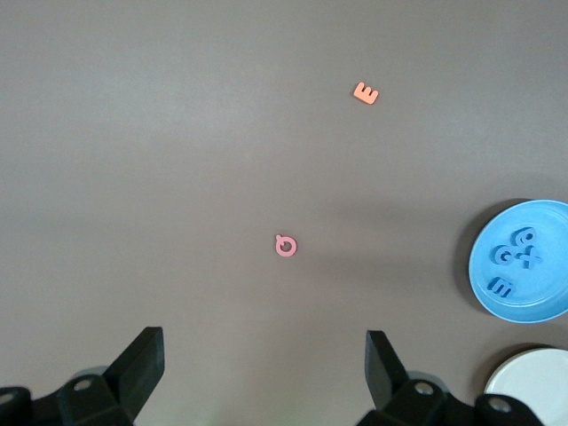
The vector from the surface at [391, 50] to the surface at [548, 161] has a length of twenty-nine centimetres.
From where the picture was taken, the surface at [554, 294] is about fifty-five centimetres away.
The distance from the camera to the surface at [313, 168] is fifty-two centimetres.
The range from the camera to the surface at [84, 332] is fifty-nine centimetres.
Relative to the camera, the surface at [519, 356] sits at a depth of fifty-six centimetres.
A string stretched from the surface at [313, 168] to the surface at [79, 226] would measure thirty-nine centimetres.
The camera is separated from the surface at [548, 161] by fifty-two centimetres.
